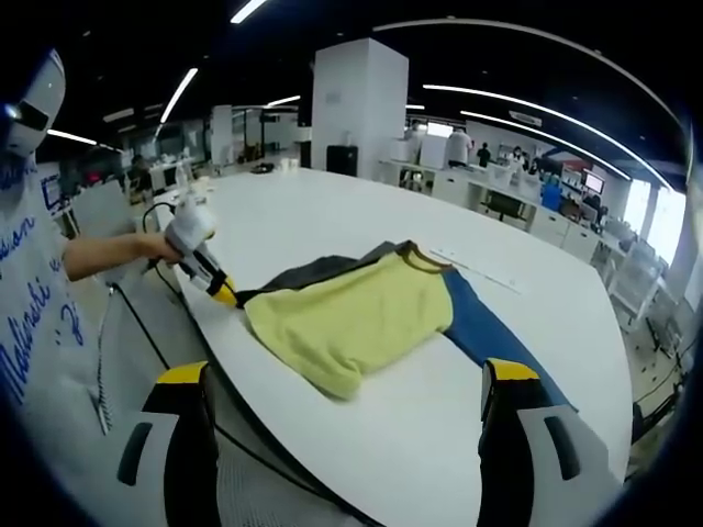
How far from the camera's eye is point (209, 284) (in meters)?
0.334

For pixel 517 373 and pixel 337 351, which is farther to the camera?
pixel 337 351

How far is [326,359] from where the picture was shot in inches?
11.58

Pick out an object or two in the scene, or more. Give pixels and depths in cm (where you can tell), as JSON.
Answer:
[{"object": "thin pale strip", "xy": [472, 269], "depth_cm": 55.5}, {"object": "blue sleeve", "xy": [489, 335], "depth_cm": 35.6}, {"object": "black cable", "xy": [137, 318]}]

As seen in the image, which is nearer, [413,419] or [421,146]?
[413,419]

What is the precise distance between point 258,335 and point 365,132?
114.96 inches

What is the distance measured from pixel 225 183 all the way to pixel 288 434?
151.6 cm

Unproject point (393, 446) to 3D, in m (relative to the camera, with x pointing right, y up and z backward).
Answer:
(0.054, -0.214, -0.208)

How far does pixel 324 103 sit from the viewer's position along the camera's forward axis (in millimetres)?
2775

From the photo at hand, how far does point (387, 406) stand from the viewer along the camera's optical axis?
25.8 cm

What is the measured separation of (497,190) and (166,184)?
5945 millimetres

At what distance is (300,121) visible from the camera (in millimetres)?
3181

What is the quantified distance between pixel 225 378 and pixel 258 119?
6729 mm

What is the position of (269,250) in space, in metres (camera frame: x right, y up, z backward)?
(-0.204, 0.036, -0.584)

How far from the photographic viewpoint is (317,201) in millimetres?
954

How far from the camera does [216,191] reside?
114.0 centimetres

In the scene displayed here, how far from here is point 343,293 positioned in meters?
0.446

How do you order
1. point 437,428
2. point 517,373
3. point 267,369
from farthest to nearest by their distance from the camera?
point 267,369 → point 437,428 → point 517,373
